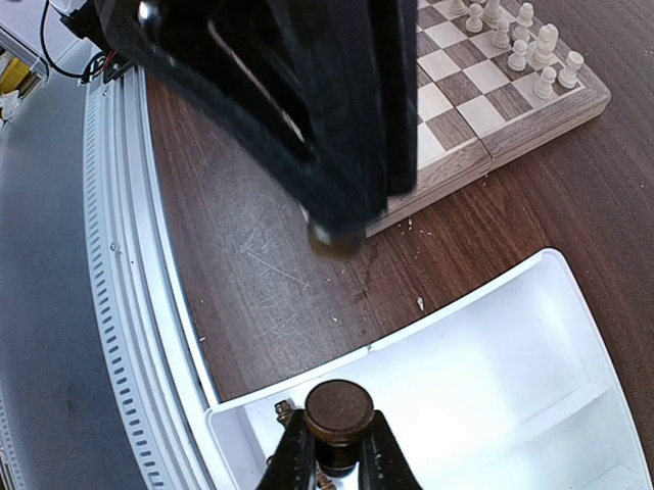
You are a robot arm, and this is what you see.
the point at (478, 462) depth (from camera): 7 in
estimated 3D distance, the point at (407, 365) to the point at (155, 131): 14 in
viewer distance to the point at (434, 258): 10 in
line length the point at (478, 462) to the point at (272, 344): 7 in
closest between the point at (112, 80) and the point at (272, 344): the point at (272, 344)
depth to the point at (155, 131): 14 in
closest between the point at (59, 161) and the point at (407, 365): the point at (407, 365)
